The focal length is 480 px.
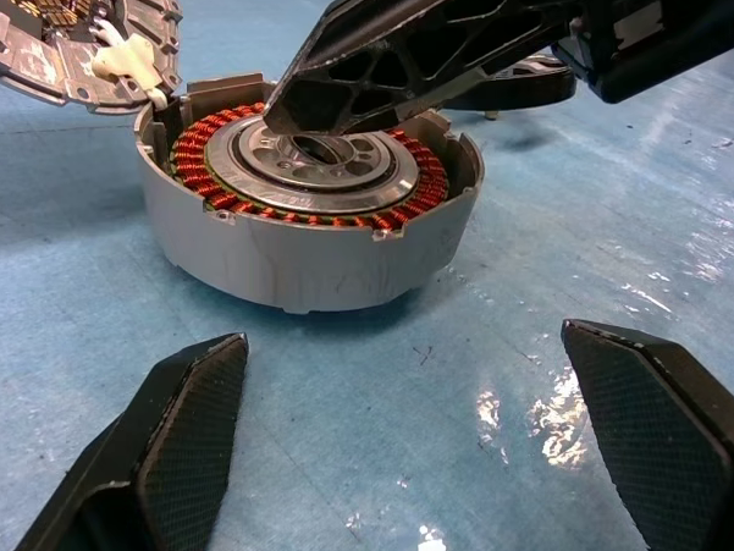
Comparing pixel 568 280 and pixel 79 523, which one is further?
pixel 568 280

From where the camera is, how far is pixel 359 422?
0.358 ft

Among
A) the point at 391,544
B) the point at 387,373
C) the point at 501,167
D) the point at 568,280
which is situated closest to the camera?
the point at 391,544

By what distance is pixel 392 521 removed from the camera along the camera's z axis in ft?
0.309

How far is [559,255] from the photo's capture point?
17.6 centimetres

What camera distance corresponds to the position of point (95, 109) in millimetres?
118

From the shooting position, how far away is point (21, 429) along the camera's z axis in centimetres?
9.4

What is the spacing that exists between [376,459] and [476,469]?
0.023 meters

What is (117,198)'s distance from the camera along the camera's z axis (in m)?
0.153

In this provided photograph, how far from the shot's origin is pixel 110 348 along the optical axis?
0.365ft

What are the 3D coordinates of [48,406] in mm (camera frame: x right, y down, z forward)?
(-67, 27, 98)

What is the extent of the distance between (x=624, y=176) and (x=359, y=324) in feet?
0.600

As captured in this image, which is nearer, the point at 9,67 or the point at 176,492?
the point at 176,492

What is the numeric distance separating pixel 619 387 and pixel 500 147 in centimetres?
17.8

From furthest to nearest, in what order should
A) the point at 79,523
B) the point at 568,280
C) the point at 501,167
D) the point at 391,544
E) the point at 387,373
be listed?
the point at 501,167
the point at 568,280
the point at 387,373
the point at 391,544
the point at 79,523

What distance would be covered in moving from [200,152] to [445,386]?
0.090 metres

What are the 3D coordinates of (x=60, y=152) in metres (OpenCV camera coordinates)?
(-0.108, -0.043, 0.165)

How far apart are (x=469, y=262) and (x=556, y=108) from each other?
0.620 feet

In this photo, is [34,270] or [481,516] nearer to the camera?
[481,516]

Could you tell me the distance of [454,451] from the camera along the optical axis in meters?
0.108

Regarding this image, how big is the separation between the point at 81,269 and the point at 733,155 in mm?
354

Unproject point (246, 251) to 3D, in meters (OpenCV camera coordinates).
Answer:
(-0.027, -0.005, 0.108)

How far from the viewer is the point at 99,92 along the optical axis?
0.118 meters
